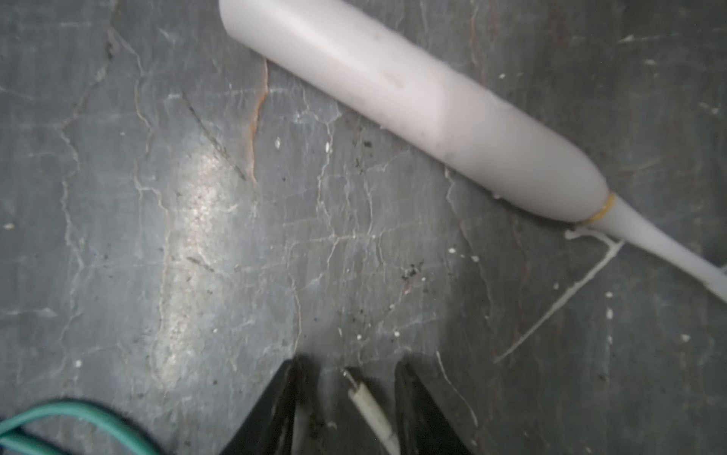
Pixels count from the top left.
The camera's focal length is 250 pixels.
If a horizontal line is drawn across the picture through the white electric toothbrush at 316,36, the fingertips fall below it.
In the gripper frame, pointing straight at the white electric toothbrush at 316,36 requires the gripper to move up.
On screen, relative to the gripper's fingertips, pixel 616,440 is lower.
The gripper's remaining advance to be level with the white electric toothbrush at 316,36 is 2.4 cm.
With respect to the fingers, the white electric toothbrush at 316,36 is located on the left.
